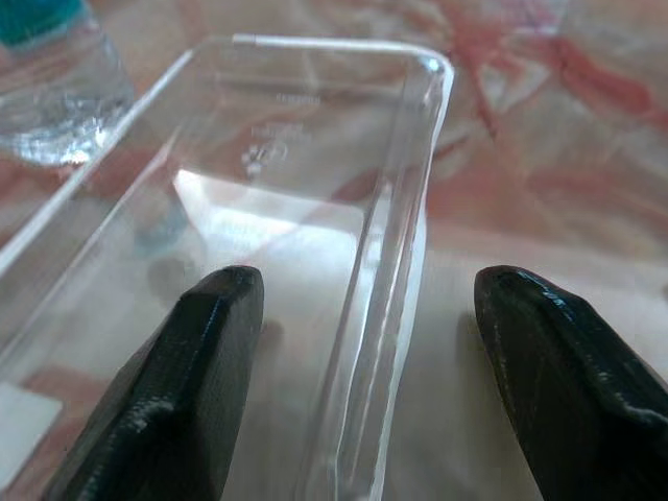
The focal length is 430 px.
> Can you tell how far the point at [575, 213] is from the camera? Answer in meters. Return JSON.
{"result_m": 0.13}
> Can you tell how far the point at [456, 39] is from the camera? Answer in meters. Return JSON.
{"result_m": 0.20}
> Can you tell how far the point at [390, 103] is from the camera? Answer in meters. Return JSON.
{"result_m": 0.17}
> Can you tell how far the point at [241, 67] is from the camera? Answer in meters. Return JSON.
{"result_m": 0.19}
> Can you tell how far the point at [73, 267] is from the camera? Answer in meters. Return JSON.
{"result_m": 0.13}
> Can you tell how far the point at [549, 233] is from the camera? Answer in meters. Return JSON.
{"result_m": 0.12}
